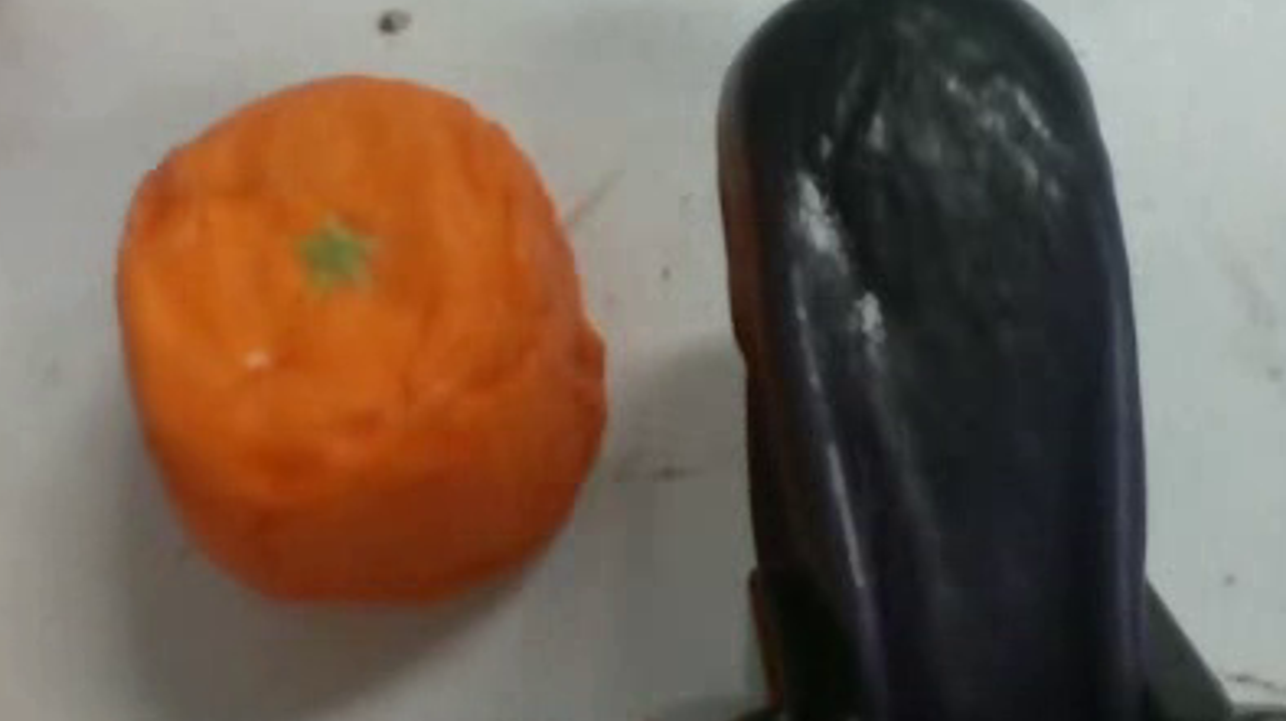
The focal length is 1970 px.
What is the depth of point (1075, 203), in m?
0.17
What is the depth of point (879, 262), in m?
0.17
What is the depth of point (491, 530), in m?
0.24
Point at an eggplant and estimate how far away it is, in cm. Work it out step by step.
Position in the image: (922, 213)
Edges: (755, 496), (1139, 461)
Size in the image = √((1139 − 755)² + (496 − 461)²) = 386 px
Real size ≈ 3.2 cm
Depth = focal length × real size / size in the image = 1970 × 3.2 / 386 = 16.3 cm
